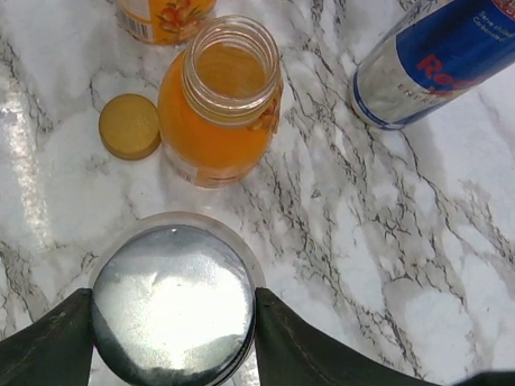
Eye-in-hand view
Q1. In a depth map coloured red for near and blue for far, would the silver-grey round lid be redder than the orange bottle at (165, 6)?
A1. yes

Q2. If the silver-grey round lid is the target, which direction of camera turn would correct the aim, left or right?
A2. left

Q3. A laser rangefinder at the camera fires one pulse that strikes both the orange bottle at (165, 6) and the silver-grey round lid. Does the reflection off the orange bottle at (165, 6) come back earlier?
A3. no

